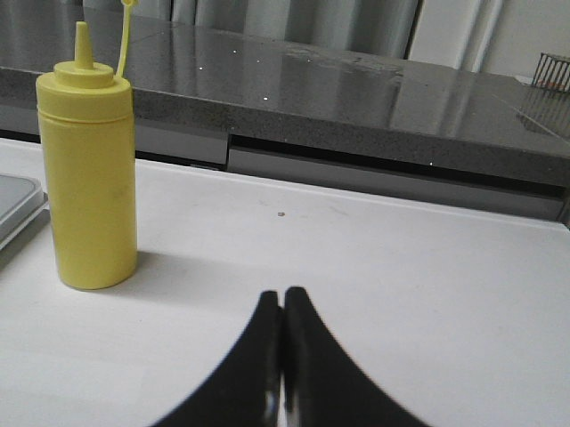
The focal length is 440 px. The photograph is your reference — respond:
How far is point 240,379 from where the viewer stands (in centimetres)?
7.3

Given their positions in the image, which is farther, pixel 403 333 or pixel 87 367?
pixel 403 333

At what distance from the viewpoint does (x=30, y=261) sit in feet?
1.235

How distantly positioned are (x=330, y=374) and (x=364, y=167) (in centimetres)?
53.2

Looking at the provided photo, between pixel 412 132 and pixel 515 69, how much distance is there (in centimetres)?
72.1

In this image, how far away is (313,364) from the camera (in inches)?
3.07

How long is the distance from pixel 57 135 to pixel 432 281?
353 mm

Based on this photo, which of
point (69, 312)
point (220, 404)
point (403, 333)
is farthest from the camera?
point (403, 333)

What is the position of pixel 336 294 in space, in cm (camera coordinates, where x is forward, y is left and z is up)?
(39.8, -4.9, -8.2)

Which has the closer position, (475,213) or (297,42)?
(475,213)

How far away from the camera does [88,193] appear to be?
1.030 ft

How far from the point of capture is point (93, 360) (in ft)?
0.980

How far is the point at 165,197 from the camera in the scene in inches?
20.17

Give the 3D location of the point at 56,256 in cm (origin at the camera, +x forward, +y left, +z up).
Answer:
(35.1, 17.9, -4.2)

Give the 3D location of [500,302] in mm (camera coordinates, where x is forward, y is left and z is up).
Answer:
(421, -208, -95)

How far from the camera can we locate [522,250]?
518mm

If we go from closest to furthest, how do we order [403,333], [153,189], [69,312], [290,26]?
[69,312], [403,333], [153,189], [290,26]

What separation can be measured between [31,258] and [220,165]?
0.276 meters

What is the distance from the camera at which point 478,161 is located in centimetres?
55.3

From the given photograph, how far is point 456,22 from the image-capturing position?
104.3 cm

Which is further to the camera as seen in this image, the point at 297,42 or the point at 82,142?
the point at 297,42

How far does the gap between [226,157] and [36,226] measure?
0.821 ft

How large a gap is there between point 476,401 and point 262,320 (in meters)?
0.287
